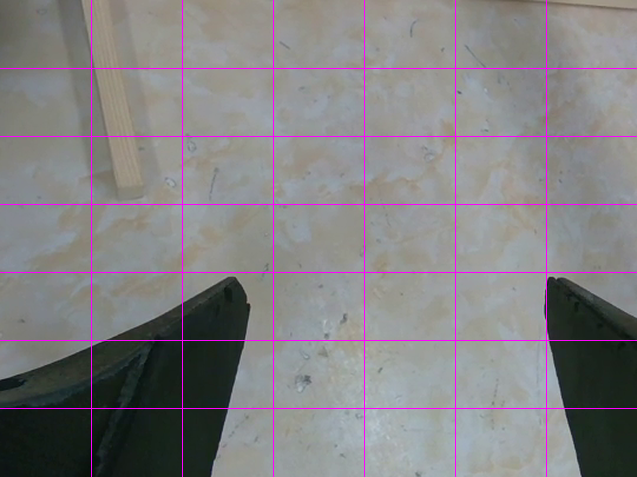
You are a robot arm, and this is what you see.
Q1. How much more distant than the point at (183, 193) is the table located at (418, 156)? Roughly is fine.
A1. About 0.05 meters

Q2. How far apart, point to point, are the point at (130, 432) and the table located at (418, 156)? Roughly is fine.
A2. About 0.28 meters

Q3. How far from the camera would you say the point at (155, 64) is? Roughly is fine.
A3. About 0.30 meters

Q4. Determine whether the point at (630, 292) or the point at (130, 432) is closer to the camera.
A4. The point at (130, 432)

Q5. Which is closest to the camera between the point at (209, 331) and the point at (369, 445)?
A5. The point at (209, 331)

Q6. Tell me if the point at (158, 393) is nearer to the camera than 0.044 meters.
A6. No

